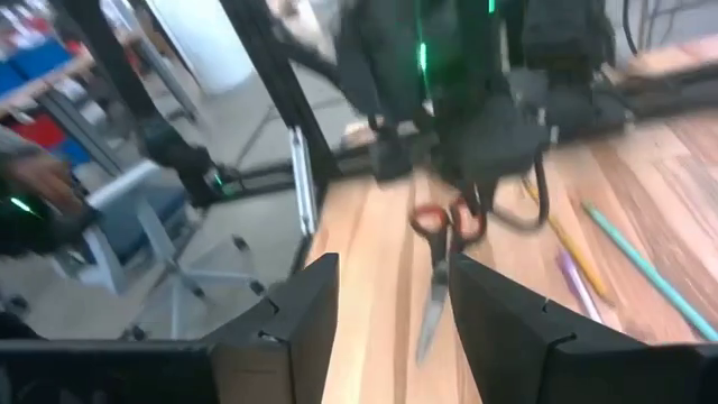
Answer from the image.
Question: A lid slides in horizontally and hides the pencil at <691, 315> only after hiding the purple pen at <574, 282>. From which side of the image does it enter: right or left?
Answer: left

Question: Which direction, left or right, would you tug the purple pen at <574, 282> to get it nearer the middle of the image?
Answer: left

